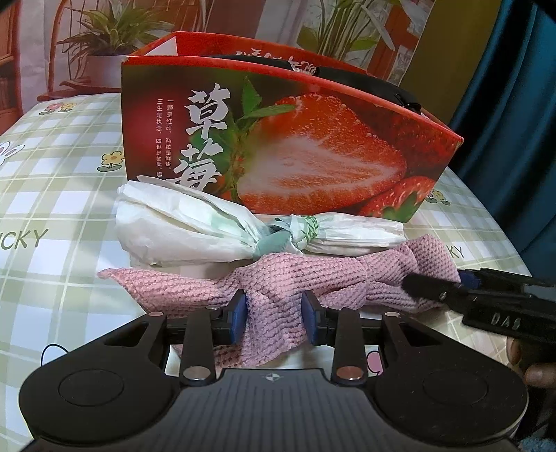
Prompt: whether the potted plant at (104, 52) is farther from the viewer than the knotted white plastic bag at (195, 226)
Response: Yes

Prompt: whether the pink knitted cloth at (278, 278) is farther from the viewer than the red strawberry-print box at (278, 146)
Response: No

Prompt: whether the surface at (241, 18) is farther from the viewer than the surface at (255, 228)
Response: Yes

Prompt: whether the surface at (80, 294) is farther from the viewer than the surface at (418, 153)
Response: No

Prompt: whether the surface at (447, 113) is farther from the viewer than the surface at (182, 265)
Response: Yes

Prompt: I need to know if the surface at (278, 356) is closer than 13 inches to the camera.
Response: Yes

